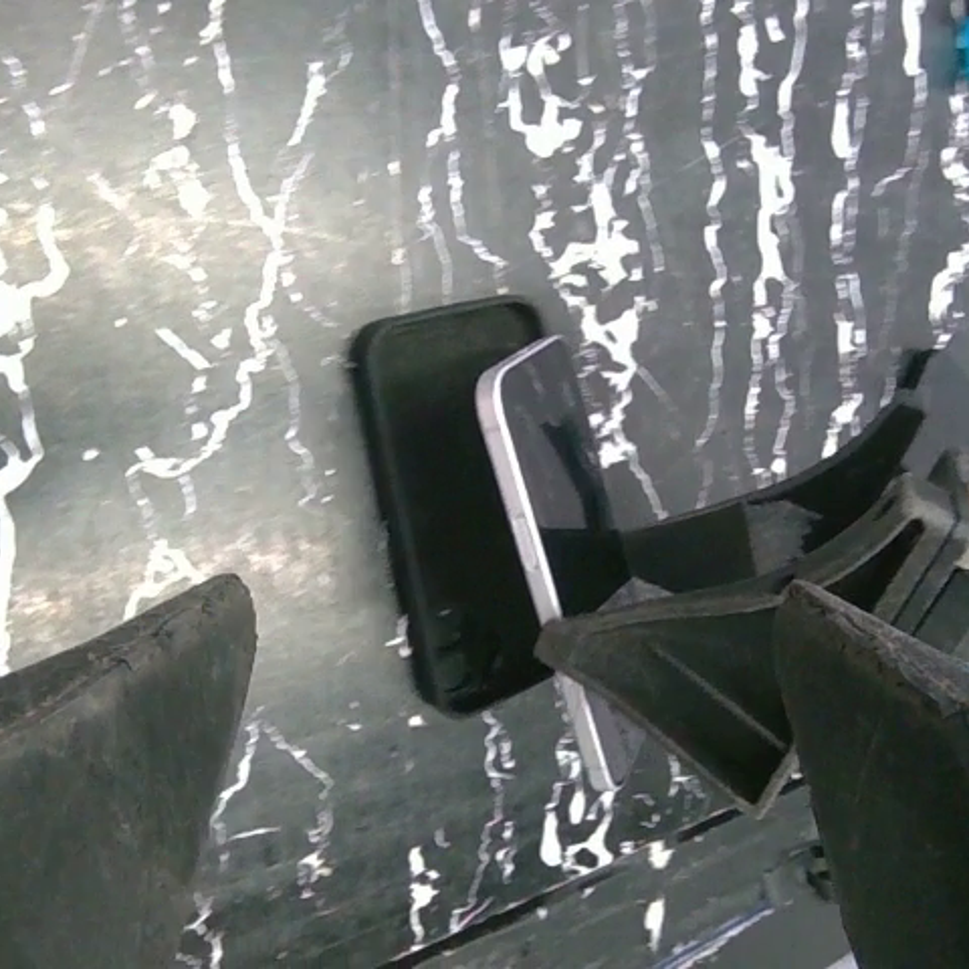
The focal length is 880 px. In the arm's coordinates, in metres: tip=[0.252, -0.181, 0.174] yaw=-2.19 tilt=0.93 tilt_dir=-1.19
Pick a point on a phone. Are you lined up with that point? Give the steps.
Phone: pixel (550, 455)
Spot straight below the gripper: (223, 490)
Offset right in the image ≈ 0.085 m
Offset up in the image ≈ 0.012 m
Image right, in the arm's axes = (cos(yaw), sin(yaw)) = (cos(-2.19), sin(-2.19)) = (-0.580, -0.814)
Image up, in the arm's axes = (-sin(yaw), cos(yaw)) = (0.814, -0.580)
Move = offset right × image right + offset up × image up = 0.085 × (-0.580, -0.814) + 0.012 × (0.814, -0.580) = (-0.040, -0.076) m
Goal = tip + move = (0.252, -0.181) + (-0.040, -0.076) = (0.212, -0.257) m
Distance to move = √((-0.040)² + (-0.076)²) = 0.086 m
Lined up (within 0.02 m)? 0.086 ≥ 0.02, so no
